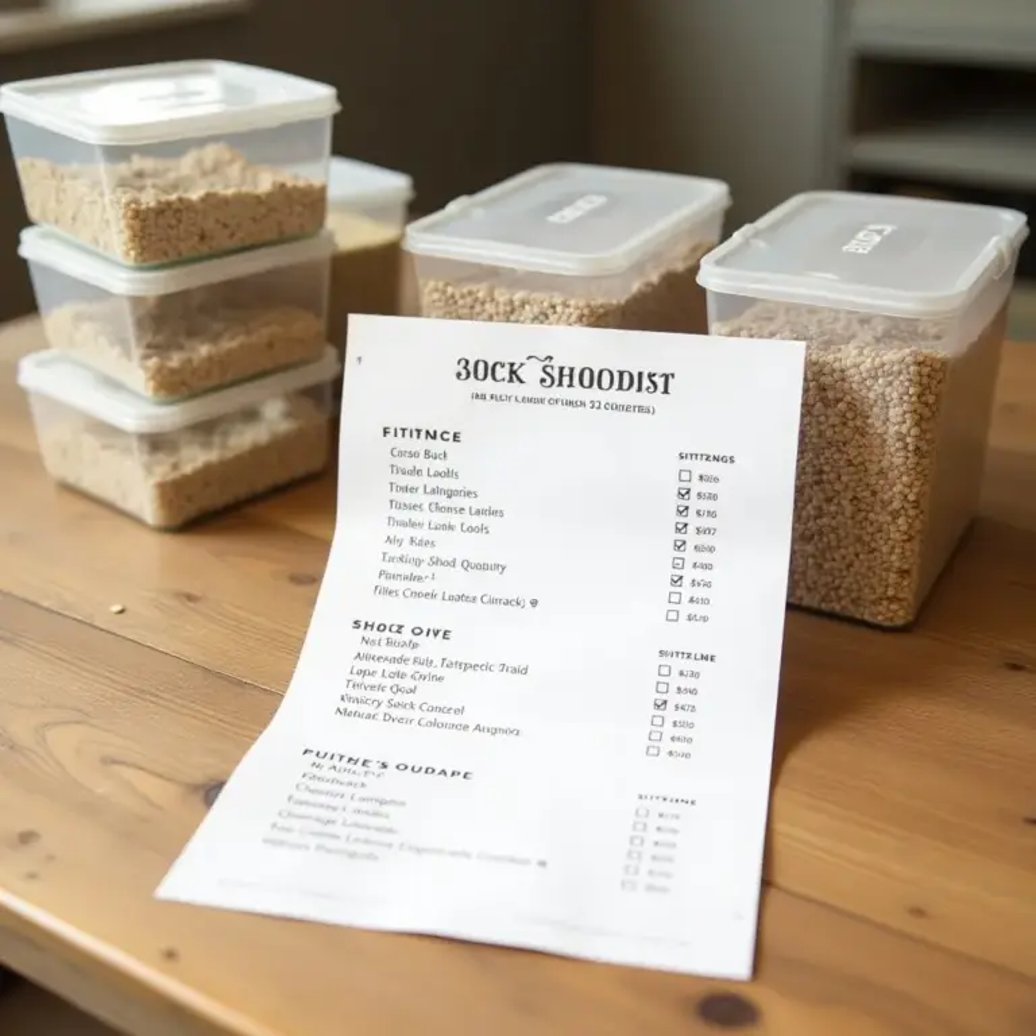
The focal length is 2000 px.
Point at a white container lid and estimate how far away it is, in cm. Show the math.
Location: (868, 254)
Opposite edges: (703, 259), (1021, 243)
Size in pixels = sqrt((1021 - 703)^2 + (259 - 243)^2) = 318 px
Real size: about 14.9 cm
Distance from the camera = focal length * real size / size in pixels = 2000 * 14.9 / 318 = 93.7 cm
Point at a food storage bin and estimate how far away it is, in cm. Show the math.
Location: (877, 379)
Opposite edges: (869, 197), (885, 626)
Size in pixels = sqrt((885 - 869)^2 + (626 - 197)^2) = 429 px
Real size: about 19.7 cm
Distance from the camera = focal length * real size / size in pixels = 2000 * 19.7 / 429 = 91.8 cm
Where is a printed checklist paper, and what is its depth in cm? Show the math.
Location: (536, 652)
Opposite edges: (428, 932), (644, 333)
Size in pixels = sqrt((644 - 428)^2 + (932 - 333)^2) = 637 px
Real size: about 28.1 cm
Distance from the camera = focal length * real size / size in pixels = 2000 * 28.1 / 637 = 88.2 cm
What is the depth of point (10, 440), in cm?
117.0
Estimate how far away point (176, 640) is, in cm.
94.9
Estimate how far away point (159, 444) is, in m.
1.044
